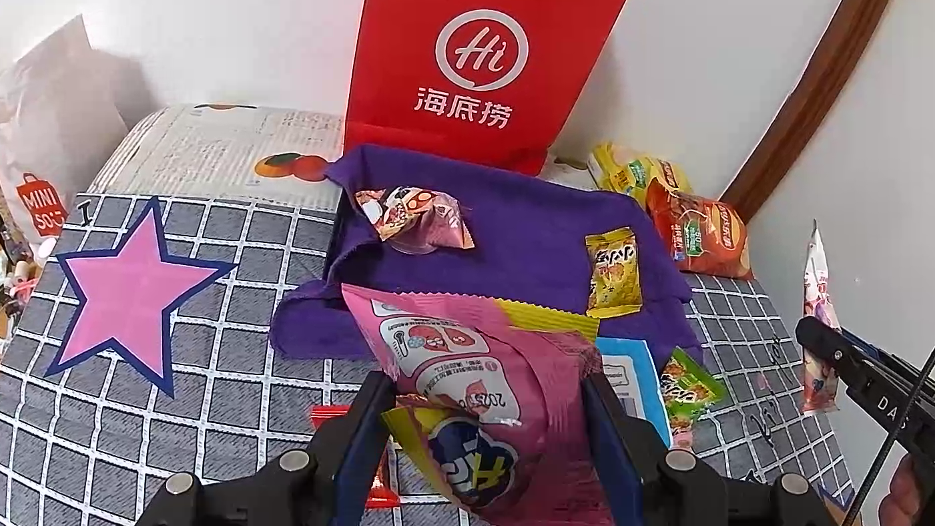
Q: Can u tell how long the yellow packet seen at column 613, row 250 is
A: I make the yellow packet seen at column 613, row 250 about 8.1 cm.
Q: Where along the depth axis is the red paper bag seen at column 484, row 25, counting from the camera?
A: The depth is 30.8 cm.
Q: what is distance between the yellow packet seen at column 613, row 250 and the puffy pink snack bag seen at column 491, row 392
A: Just about 29.0 cm.
